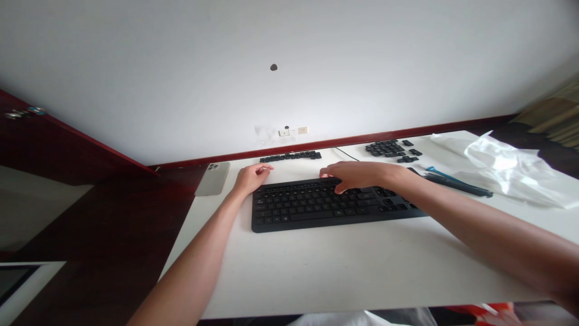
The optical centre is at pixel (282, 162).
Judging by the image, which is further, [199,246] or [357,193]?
[357,193]

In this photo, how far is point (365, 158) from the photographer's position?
429 millimetres

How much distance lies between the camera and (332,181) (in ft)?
1.203

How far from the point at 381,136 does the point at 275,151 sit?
113.6cm

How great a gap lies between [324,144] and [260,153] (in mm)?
686

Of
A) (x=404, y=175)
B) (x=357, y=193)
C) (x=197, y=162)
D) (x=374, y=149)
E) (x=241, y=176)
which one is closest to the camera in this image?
(x=404, y=175)

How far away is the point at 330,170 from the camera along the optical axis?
1.013ft

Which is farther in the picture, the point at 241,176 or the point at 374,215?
the point at 241,176

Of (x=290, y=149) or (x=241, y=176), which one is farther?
(x=290, y=149)

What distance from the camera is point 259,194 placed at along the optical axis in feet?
1.220

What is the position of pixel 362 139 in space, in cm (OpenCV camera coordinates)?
(81.6, -31.1, 142.5)

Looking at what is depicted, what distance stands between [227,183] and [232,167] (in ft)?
0.264

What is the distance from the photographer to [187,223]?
0.357 meters

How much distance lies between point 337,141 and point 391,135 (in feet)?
2.086

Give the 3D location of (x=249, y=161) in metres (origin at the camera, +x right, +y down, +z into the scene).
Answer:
(-0.119, -0.006, 0.510)

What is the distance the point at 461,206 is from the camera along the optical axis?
7.56 inches

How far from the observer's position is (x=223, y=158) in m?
1.700

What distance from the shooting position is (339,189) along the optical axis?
0.323 m

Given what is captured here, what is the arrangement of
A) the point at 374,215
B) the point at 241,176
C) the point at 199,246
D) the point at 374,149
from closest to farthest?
1. the point at 199,246
2. the point at 374,215
3. the point at 241,176
4. the point at 374,149

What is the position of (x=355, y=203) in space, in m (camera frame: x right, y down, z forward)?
(0.163, 0.121, 0.312)

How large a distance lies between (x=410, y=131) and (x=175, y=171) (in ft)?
9.117

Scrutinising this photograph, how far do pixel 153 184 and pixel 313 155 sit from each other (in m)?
2.196

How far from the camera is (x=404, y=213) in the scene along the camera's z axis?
289 mm
